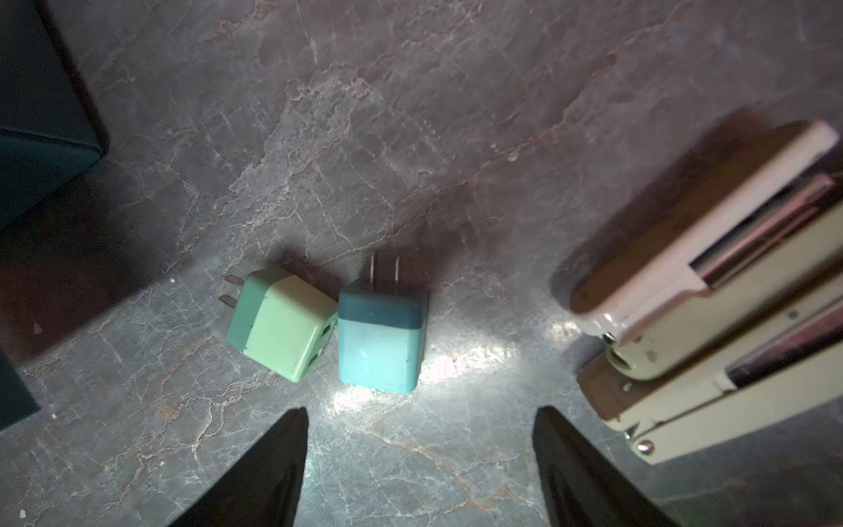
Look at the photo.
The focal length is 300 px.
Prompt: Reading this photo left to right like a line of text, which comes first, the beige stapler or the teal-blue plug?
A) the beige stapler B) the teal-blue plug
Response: B

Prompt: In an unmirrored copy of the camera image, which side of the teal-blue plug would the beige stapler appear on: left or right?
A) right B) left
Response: A

